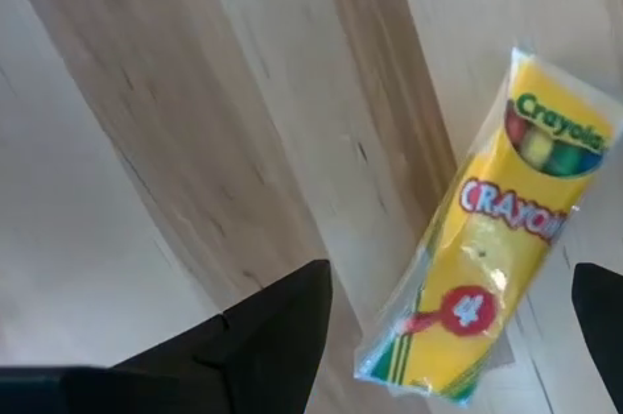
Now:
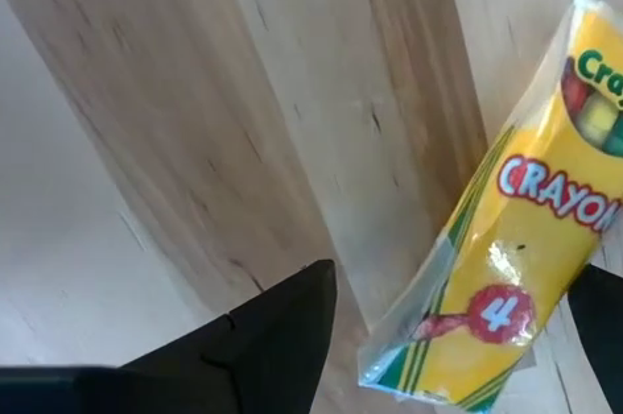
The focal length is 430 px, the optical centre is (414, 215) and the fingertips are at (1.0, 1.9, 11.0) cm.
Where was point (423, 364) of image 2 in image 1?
[407, 357]
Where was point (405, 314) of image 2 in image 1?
[392, 315]
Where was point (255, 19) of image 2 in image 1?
[259, 70]
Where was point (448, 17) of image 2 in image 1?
[417, 64]
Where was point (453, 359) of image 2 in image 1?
[432, 352]
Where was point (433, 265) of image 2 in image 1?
[415, 273]
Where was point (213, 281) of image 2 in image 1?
[228, 291]
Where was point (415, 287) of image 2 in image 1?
[400, 293]
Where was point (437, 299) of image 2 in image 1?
[416, 300]
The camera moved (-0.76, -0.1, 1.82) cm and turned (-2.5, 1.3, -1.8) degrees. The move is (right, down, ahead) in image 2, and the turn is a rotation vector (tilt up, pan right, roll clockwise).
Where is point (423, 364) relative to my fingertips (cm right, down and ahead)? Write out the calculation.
Same point in image 1: (407, 357)
Lens distortion: small
Corrected for the turn = (407, 357) rotated by (2.5, -1.3, 1.8) degrees = (393, 336)
Disparity in x = 393 − 423 = -30 px
Pixels from centre = 393 − 414 = -21 px
Depth = (focal length × move right − pixels from centre × move ahead) ÷ disparity = (430 × (-0.76) − (-21) × 1.82) ÷ (-30) = (-326.8 − (-38.22)) ÷ (-30) = -288.58 ÷ (-30) = 9.6 cm
Right of the camera = (x − centre x) × depth ÷ focal length = (423 − 414) × 9.6 ÷ 430 = 0.2 cm
Down from the camera = (y − centre y) × depth ÷ focal length = (364 − 215) × 9.6 ÷ 430 = 3.3 cm
From the fingertips = (right, down, depth) − fingertips = (0.2, 3.3, 9.6) − (1.0, 1.9, 11.0) = (-0.8, 1.4, -1.4) cm
Between the fingers? yes
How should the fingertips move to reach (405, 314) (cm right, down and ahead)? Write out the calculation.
Same point in image 1: (392, 315)
Lens distortion: small
Corrected for the turn = (392, 315) rotated by (2.5, -1.3, 1.8) degrees = (380, 295)
Disparity in x = 380 − 405 = -25 px
Pixels from centre = 380 − 414 = -34 px
Depth = (focal length × move right − pixels from centre × move ahead) ÷ disparity = (430 × (-0.76) − (-34) × 1.82) ÷ (-25) = (-326.8 − (-61.88)) ÷ (-25) = -264.92 ÷ (-25) = 10.6 cm
Right of the camera = (x − centre x) × depth ÷ focal length = (405 − 414) × 10.6 ÷ 430 = -0.2 cm
Down from the camera = (y − centre y) × depth ÷ focal length = (314 − 215) × 10.6 ÷ 430 = 2.4 cm
From the fingertips = (right, down, depth) − fingertips = (-0.2, 2.4, 10.6) − (1.0, 1.9, 11.0) = (-1.2, 0.5, -0.4) cm
Between the fingers? yes
